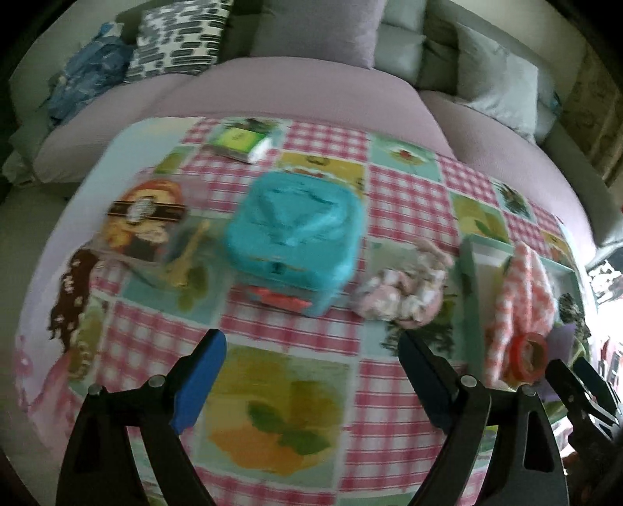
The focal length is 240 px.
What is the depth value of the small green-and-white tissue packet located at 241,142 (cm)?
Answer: 27.1 centimeters
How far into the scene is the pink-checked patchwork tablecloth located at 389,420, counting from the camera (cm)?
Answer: 16.5 centimeters
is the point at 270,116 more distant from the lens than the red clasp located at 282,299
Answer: yes
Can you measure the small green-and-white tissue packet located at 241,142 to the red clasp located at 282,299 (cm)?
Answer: 22.3 centimeters
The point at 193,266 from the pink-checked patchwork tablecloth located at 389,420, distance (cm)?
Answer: 23.1 centimeters
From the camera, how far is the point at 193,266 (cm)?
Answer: 21.7 centimeters
